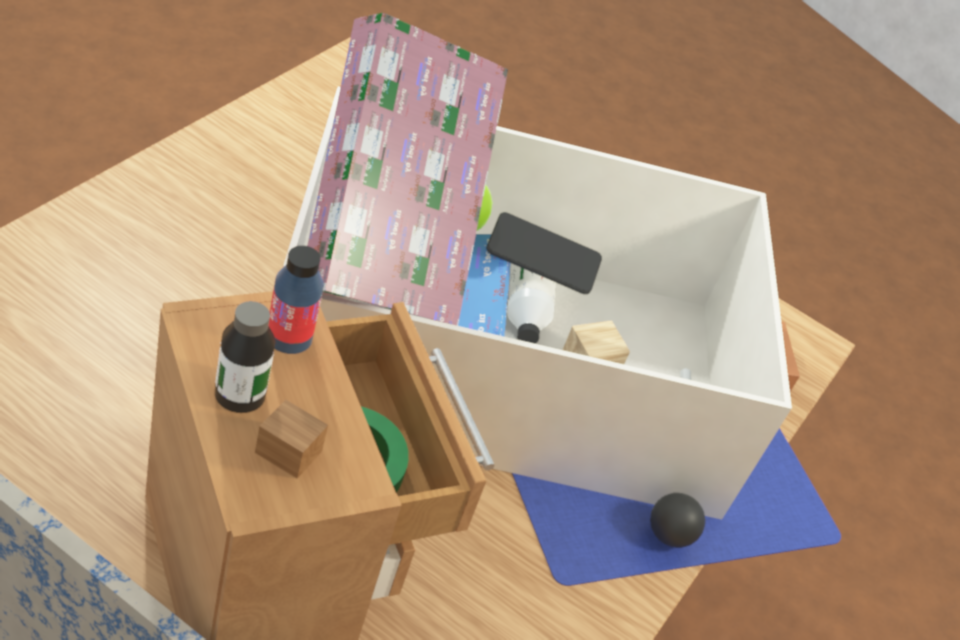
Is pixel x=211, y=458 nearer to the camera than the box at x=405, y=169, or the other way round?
Pixel x=211, y=458
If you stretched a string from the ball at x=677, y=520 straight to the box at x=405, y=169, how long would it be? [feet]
Roughly 1.7 ft
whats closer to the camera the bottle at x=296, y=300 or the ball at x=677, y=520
The bottle
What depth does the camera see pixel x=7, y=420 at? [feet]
Roughly 4.8 ft
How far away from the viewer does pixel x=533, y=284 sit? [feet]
Roughly 5.6 ft
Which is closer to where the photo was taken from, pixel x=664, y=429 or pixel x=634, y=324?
Pixel x=664, y=429
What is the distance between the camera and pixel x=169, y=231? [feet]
Roughly 5.7 ft
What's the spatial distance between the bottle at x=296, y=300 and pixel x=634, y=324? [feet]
Roughly 2.5 ft
